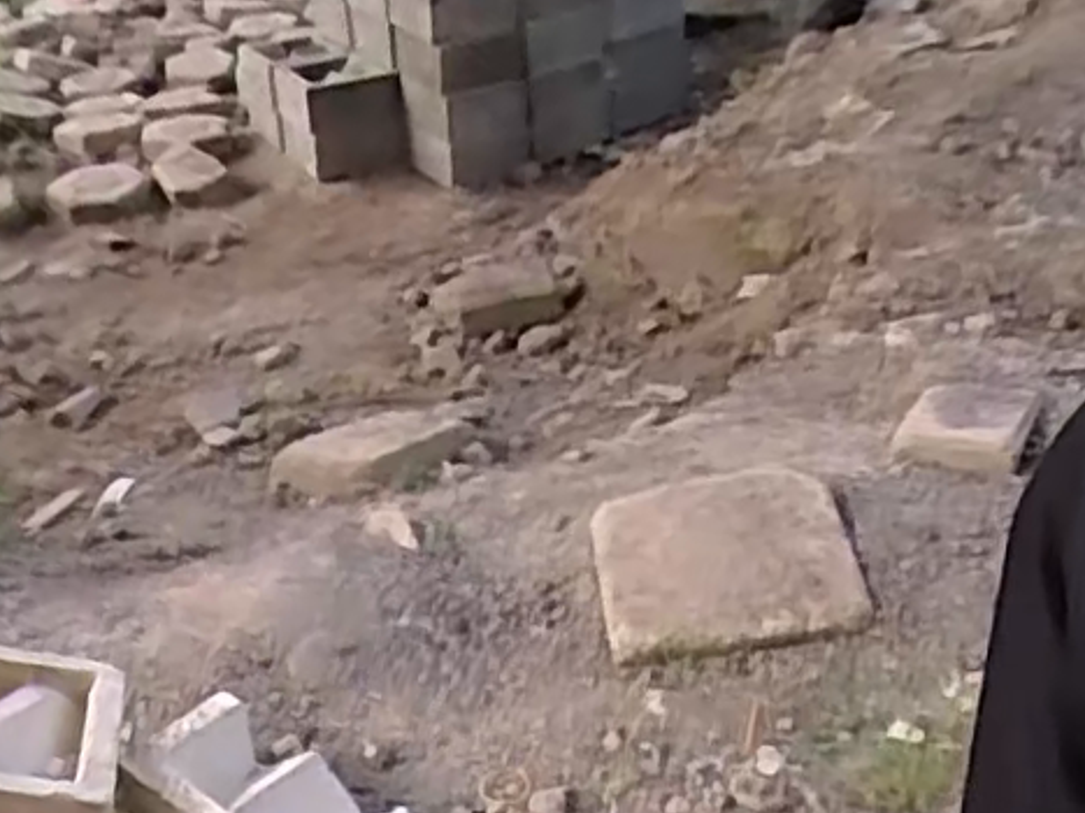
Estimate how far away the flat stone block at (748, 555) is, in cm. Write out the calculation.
Edges: (596, 584), (853, 543)
Actual size ≈ 21.2 cm
Size in the image = √((853 - 596)² + (584 - 543)²) = 260 px
Focal length ≈ 1320 px
Depth = focal length × actual size / size in the image = 1320 × 21.2 / 260 = 107.6 cm
